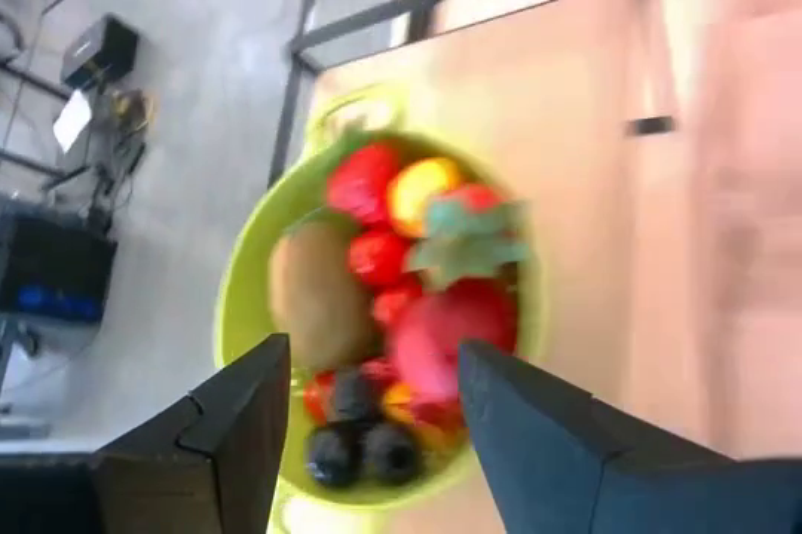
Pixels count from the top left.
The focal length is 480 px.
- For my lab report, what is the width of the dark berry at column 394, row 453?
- Around 0.021 m.
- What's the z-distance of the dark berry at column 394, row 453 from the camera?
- Around 0.170 m.
